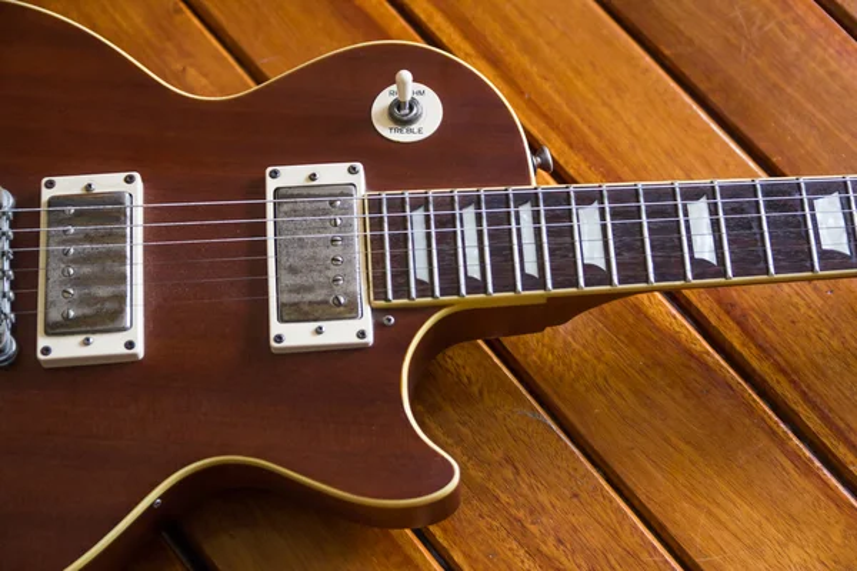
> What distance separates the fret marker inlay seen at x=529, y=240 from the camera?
It's about 60.9cm away.
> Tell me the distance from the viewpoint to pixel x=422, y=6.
About 74.5cm from the camera.
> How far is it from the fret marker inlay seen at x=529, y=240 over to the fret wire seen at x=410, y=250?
5.9cm or so.
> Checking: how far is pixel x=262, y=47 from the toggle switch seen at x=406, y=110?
Approximately 14.9cm.
